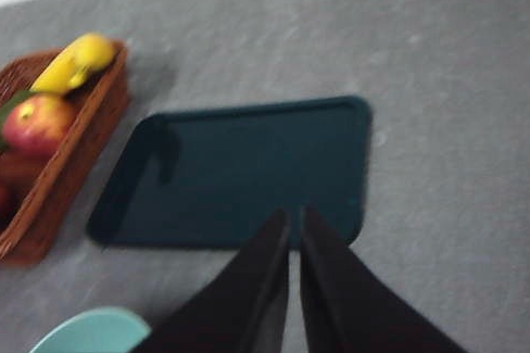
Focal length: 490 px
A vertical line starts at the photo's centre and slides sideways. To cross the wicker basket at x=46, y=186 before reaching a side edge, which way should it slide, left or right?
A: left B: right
A
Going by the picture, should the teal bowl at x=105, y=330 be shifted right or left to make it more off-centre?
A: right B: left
B
